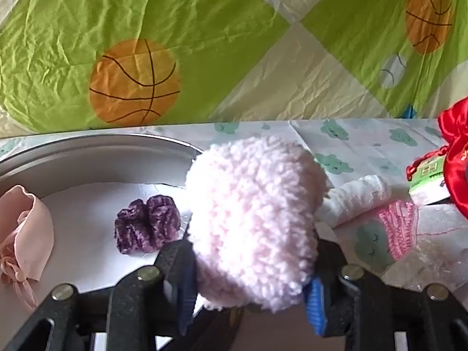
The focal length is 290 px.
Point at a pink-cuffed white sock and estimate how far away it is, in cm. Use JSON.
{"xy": [438, 238], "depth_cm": 19.3}
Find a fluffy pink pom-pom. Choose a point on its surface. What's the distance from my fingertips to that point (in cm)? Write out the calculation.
Where the fingertips would meet: at (249, 220), depth ≈ 13.1 cm
Fluffy pink pom-pom: at (254, 224), depth ≈ 8.7 cm
Forward = object depth - fingertip depth = 8.7 - 13.1 = -4.4 cm
Right of the fingertips ≈ 0.2 cm
Down from the fingertips ≈ -1.0 cm
Total distance = sqrt(forward^2 + right^2 + down^2) = sqrt((-4.4)^2 + 0.2^2 + (-1.0)^2) = 4.5 cm
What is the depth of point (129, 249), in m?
0.201
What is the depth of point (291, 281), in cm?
7.6
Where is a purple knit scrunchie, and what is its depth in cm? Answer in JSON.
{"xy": [147, 222], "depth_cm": 21.1}
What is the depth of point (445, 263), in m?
0.169
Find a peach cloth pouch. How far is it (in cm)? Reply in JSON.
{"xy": [17, 238], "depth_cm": 15.8}
